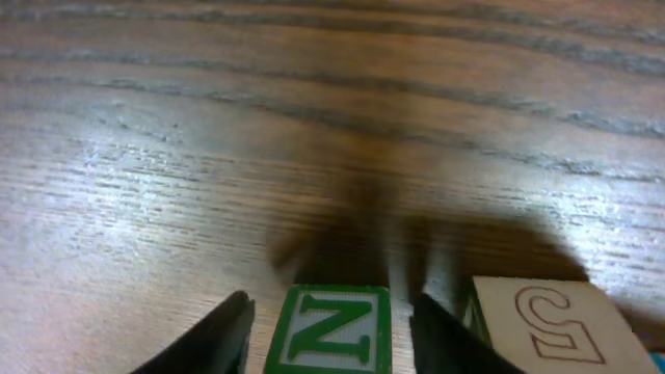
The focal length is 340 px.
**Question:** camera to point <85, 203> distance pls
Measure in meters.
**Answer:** The estimated depth of point <85, 203> from the camera is 0.095 m.

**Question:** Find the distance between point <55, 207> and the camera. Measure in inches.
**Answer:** The range from the camera to point <55, 207> is 3.8 in.

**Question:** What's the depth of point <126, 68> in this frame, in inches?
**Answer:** Point <126, 68> appears at a camera distance of 2.9 in.

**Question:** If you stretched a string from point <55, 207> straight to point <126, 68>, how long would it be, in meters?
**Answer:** The distance of point <55, 207> from point <126, 68> is about 0.054 m.

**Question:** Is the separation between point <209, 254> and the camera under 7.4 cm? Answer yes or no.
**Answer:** no

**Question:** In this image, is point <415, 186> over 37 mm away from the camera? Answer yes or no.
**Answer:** yes

